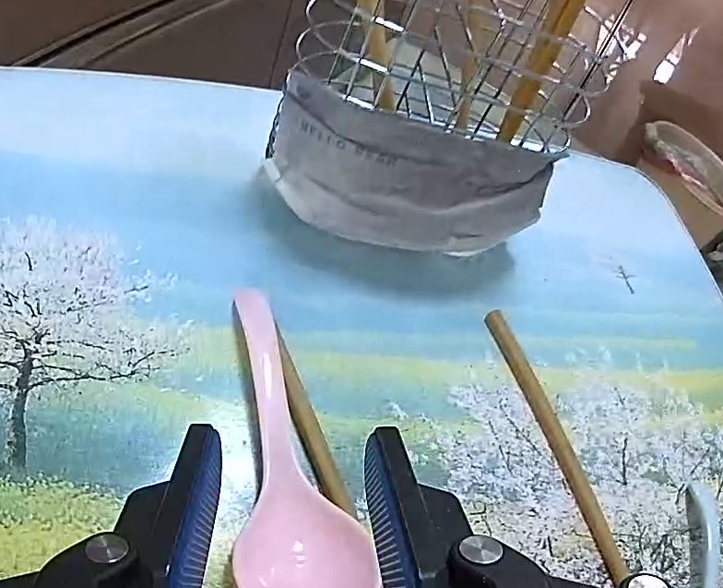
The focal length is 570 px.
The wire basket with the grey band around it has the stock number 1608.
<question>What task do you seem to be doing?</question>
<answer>I seem to be picking up utensils from the table, perhaps to put them in the wire holder.</answer>
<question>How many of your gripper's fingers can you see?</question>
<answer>Two fingers.</answer>
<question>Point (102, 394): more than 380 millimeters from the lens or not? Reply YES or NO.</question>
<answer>NO</answer>
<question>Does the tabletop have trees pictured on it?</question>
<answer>Yes, it does.</answer>
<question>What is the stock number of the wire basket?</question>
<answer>The wire basket's stock number is 1608.</answer>
